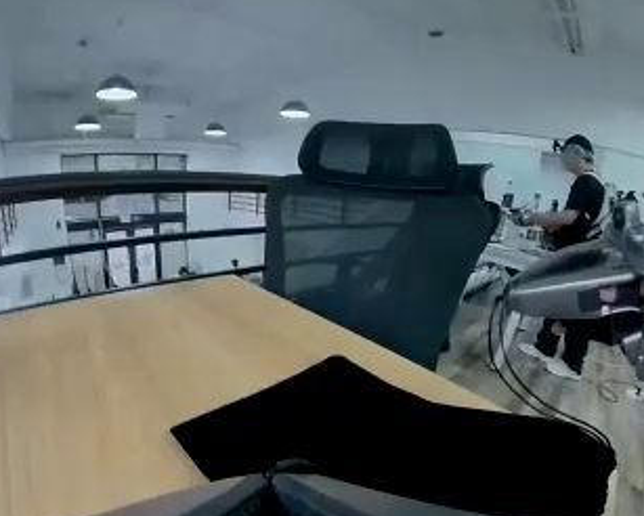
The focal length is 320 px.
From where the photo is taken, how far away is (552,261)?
0.277m

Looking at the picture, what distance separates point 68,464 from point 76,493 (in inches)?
1.41

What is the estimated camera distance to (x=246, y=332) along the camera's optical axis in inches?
18.39

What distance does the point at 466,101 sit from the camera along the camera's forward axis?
15.147 ft

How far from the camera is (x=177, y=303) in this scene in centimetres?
54.8

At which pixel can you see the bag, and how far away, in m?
(397, 435), 0.281 m

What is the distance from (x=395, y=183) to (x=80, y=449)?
0.738 metres

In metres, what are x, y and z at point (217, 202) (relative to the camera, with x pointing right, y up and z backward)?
(-1.896, 1.072, -5.682)

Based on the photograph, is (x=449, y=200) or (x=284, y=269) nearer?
(x=449, y=200)

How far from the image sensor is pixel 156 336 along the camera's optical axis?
0.414 meters

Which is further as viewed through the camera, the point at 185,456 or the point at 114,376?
the point at 114,376

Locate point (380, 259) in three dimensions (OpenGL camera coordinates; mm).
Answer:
(132, -1, -722)

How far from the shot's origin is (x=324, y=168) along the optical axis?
30.35 inches

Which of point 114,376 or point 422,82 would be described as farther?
point 422,82

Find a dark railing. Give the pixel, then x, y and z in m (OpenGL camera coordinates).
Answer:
(76, 183), at (-0.700, 0.251, -0.767)

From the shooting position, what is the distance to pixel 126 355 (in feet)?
1.154

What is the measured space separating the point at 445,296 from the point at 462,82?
4.955 m

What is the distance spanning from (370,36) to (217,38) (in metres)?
2.128

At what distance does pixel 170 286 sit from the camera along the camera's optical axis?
0.637 meters
